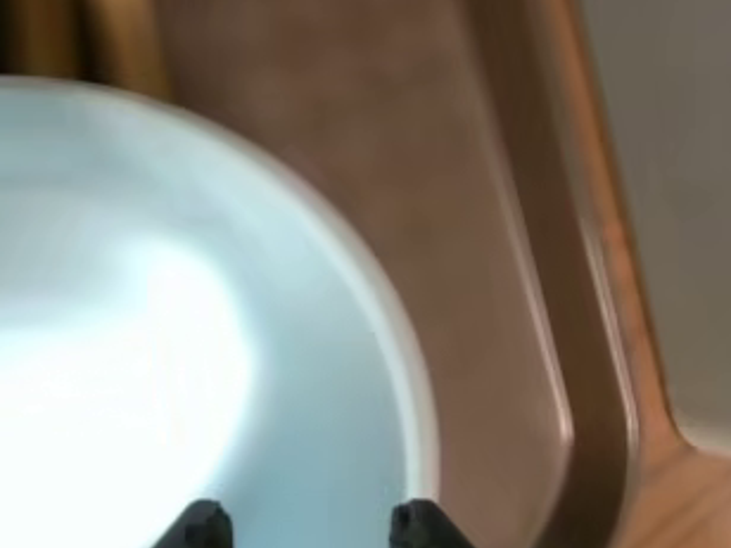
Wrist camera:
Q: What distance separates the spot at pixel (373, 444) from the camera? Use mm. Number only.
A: 133
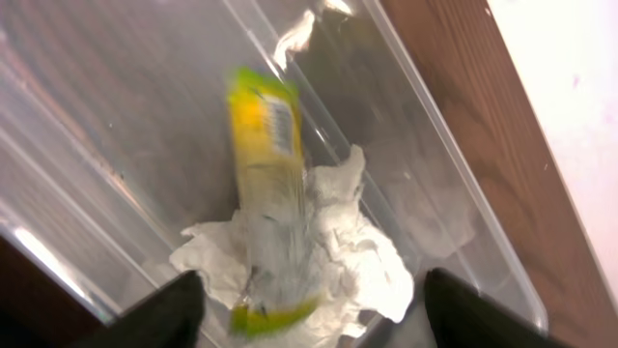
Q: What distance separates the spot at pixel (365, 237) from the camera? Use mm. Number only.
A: 209
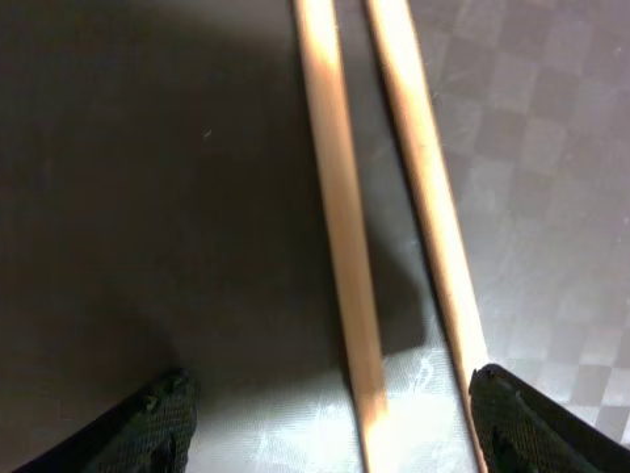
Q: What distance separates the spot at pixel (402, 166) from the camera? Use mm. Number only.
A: 98
